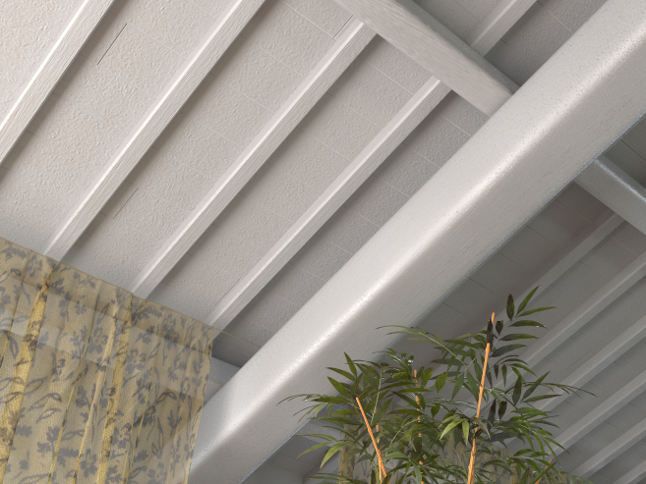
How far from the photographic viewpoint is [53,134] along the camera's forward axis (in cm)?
357

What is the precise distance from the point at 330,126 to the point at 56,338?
7.26 metres

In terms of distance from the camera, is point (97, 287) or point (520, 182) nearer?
point (520, 182)

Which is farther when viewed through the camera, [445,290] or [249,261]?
[249,261]

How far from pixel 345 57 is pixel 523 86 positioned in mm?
707

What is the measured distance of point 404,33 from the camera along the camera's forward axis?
10.6 feet

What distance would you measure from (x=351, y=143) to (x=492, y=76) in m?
0.71

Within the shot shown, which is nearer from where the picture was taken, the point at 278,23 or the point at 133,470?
the point at 278,23

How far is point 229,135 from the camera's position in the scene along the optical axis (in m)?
3.70

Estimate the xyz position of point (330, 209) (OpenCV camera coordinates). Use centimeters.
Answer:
(4, -15, 395)

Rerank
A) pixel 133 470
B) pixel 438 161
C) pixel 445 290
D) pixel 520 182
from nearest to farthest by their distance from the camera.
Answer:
pixel 520 182
pixel 445 290
pixel 438 161
pixel 133 470

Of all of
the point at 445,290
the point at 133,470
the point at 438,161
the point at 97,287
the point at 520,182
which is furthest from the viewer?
the point at 97,287

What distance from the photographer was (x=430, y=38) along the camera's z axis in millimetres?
3249

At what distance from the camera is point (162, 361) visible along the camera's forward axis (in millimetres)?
9852

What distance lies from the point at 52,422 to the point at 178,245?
6.76 m

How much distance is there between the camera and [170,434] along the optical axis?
982cm

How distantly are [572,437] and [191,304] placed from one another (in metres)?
2.71

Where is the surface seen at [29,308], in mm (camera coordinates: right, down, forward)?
(-3386, 780, 10329)

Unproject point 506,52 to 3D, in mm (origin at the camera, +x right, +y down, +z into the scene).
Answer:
(769, -792, 3639)

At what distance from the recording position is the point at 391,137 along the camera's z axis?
375 centimetres

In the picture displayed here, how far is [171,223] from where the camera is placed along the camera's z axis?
3943 mm

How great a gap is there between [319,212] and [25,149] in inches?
48.8

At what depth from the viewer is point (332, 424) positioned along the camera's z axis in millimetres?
4689
